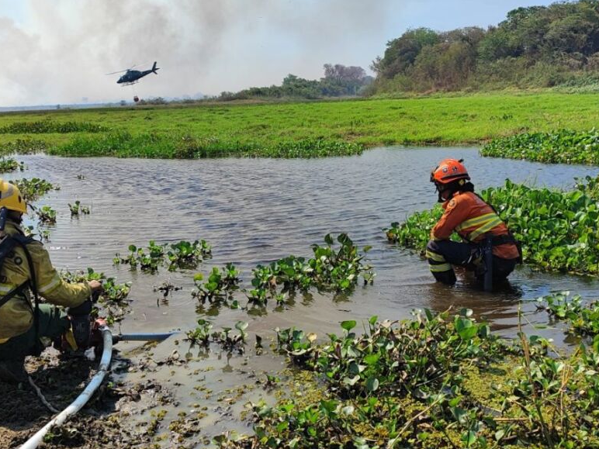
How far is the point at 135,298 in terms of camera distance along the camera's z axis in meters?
7.17

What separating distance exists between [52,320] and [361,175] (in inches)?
497

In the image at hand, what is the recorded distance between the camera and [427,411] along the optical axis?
3.94 m

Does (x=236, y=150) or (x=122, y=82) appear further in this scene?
(x=122, y=82)

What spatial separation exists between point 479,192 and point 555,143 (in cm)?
775

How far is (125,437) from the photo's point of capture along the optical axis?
3.96 metres

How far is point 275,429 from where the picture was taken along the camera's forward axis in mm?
3822

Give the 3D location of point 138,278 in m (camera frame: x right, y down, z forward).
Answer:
(-2.30, 0.77, 7.92)

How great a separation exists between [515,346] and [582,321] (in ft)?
2.89

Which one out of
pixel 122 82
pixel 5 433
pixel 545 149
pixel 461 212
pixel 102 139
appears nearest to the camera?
pixel 5 433

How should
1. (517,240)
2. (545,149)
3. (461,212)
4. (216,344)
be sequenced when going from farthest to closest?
1. (545,149)
2. (517,240)
3. (461,212)
4. (216,344)

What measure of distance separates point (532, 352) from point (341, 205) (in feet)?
25.9

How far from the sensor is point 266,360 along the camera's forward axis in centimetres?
521

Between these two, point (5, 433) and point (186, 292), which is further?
point (186, 292)

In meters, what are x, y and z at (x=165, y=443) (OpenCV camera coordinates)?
(-0.94, 1.54, 3.89)

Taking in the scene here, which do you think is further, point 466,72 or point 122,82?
point 466,72

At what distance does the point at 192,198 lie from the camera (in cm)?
1412

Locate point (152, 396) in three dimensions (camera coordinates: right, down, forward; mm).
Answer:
(-1210, 1417, 4569)

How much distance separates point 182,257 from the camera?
850 cm

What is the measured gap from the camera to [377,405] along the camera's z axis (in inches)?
162

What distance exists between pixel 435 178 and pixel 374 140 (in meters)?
19.3

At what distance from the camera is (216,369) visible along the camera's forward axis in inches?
200

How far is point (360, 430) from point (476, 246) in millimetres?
3786
